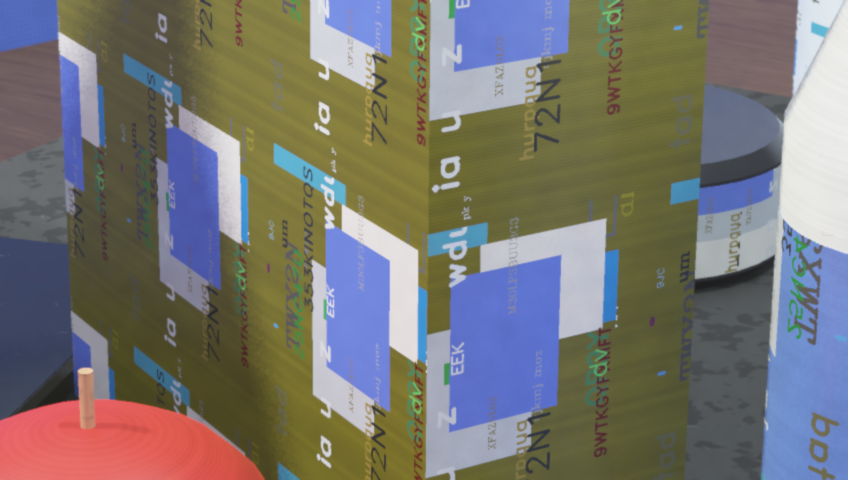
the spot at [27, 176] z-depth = 29.0 inches.
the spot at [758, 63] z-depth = 157.9 inches.
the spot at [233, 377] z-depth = 20.2 inches.
